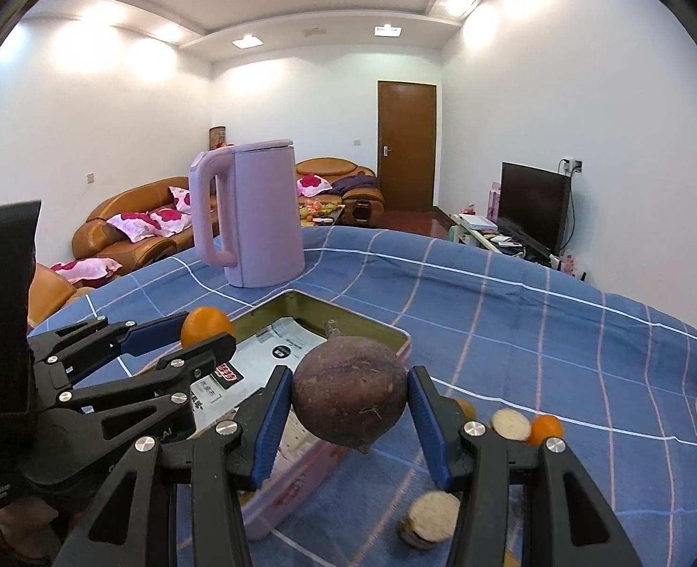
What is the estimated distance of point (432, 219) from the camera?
3902 mm

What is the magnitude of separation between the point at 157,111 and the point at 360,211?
2918 mm

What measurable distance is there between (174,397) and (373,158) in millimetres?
4355

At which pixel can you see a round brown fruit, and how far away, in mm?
(350, 390), 95 mm

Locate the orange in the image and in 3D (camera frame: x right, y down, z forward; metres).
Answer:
(204, 325), at (-0.088, 0.025, 0.160)

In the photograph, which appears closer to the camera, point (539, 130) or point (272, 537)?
point (272, 537)

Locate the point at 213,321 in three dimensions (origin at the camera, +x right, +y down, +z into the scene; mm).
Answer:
(-84, 23, 164)

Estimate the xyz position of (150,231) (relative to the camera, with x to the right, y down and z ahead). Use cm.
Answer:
(-156.8, -42.8, 185.9)

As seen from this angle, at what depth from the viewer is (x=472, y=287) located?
34.9 centimetres

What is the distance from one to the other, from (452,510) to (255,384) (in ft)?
0.629

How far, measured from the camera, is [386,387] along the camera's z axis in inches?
3.86

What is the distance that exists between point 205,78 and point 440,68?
362.4cm

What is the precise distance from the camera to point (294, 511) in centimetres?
13.8

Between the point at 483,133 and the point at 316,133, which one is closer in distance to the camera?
the point at 483,133

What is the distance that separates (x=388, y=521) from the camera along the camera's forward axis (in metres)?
0.131

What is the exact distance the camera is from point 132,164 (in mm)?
2292

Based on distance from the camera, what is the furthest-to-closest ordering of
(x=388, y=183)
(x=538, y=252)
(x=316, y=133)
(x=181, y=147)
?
(x=388, y=183) > (x=316, y=133) > (x=181, y=147) > (x=538, y=252)

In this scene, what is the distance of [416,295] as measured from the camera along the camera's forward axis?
0.373 metres

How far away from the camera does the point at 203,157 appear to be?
11.88 inches
